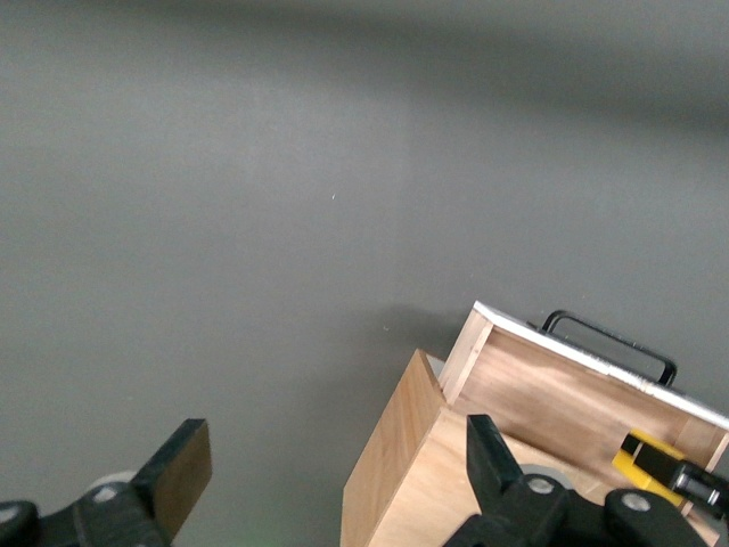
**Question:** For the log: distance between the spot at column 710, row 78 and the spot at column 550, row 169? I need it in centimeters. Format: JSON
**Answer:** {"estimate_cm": 24}

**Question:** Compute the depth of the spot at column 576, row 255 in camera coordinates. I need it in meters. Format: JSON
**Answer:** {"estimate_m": 0.64}

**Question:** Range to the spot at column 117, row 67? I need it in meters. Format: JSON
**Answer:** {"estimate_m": 0.59}

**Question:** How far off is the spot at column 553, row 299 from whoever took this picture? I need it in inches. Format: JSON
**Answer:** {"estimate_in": 26}

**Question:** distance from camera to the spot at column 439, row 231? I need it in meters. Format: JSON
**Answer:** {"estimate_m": 0.63}

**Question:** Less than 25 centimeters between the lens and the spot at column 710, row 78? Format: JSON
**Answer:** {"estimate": false}

